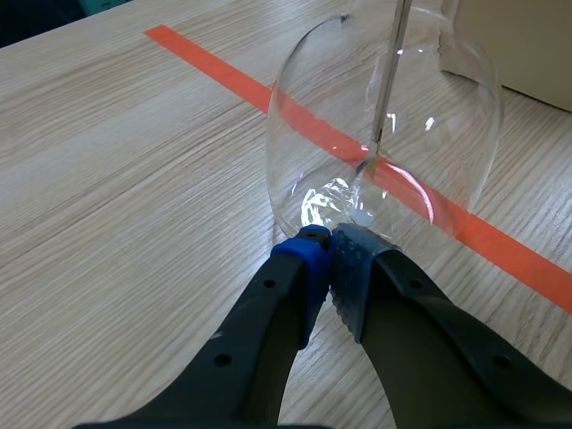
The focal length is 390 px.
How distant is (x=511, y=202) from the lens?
0.198m

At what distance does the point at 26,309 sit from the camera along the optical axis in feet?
0.571

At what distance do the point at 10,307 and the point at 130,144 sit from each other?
107 mm

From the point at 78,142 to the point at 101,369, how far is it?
14.5cm

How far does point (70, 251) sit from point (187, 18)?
0.231 meters

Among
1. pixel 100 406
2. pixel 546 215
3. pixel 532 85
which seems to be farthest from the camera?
pixel 532 85

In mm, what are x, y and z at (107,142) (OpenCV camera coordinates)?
(-107, -43, 240)

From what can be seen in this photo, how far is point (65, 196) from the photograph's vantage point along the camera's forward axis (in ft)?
0.702

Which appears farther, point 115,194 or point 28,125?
point 28,125

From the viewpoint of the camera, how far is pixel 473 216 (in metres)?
0.193

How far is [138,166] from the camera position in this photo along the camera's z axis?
0.226 metres

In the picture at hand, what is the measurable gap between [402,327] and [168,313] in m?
0.105

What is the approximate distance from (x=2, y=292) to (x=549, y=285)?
0.808 feet

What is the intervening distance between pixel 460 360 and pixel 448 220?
12.2 centimetres

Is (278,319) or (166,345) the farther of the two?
(166,345)

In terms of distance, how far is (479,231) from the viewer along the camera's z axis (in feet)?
0.615

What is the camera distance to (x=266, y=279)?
113mm

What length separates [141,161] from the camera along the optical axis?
228mm

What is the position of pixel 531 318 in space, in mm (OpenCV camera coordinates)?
(104, 44, 159)

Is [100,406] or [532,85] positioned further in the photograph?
[532,85]

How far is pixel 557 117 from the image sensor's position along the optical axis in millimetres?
238

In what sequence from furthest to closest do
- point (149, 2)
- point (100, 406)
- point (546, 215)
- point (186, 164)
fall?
point (149, 2)
point (186, 164)
point (546, 215)
point (100, 406)

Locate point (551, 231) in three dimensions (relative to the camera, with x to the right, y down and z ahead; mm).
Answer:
(130, 8, 186)
